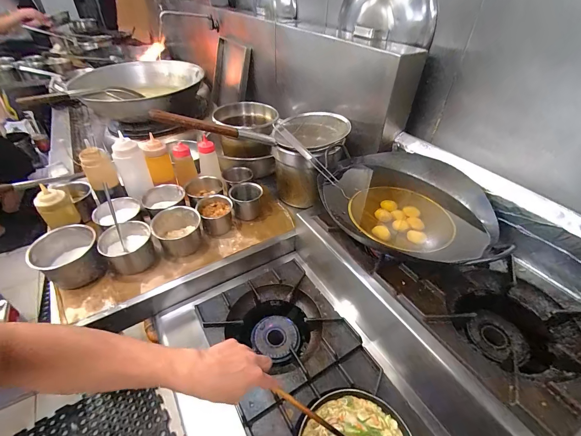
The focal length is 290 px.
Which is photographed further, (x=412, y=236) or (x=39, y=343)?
(x=412, y=236)

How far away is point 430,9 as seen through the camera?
76.3 cm

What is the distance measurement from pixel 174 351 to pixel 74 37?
228.7cm

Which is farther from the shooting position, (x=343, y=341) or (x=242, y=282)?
(x=242, y=282)

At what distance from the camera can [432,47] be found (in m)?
0.757

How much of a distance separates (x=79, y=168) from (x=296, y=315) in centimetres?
95.2

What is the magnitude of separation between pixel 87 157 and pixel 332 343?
2.475 feet

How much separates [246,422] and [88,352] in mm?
358

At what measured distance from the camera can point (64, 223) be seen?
720mm

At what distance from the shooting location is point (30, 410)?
114.7 centimetres

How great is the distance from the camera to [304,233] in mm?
856

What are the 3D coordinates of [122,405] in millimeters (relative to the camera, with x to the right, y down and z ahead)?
(-682, 761, 1180)

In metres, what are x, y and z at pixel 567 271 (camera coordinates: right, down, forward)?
(0.582, 0.111, 0.610)

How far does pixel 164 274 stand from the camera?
0.735 metres

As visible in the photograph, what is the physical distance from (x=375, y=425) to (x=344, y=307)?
31.2cm

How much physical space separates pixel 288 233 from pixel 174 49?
2170mm

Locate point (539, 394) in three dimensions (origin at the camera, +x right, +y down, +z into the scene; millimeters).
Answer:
(381, 271, 443)

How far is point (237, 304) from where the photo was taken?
2.399 feet

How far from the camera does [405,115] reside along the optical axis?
2.676 feet

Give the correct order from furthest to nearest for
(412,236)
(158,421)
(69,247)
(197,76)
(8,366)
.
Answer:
(197,76) > (158,421) > (69,247) > (412,236) > (8,366)

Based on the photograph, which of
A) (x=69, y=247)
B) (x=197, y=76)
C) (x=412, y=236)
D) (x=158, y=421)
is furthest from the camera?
(x=197, y=76)

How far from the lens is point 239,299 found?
0.738 m

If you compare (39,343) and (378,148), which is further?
(378,148)
